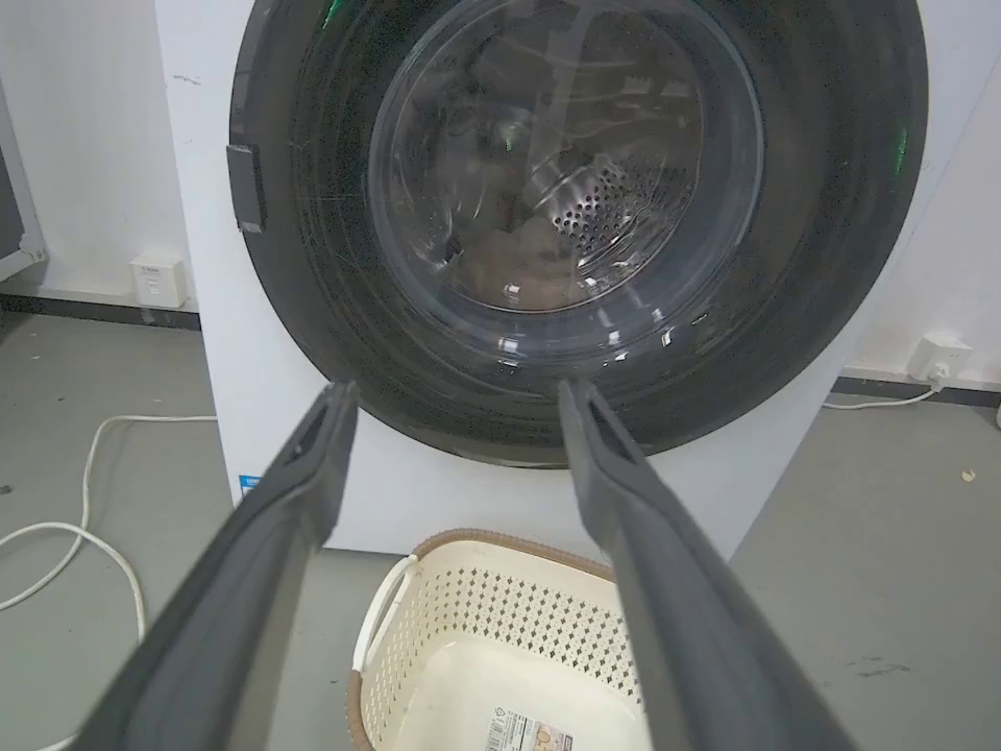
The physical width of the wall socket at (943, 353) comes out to 108 millimeters.
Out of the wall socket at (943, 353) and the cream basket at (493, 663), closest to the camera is the cream basket.
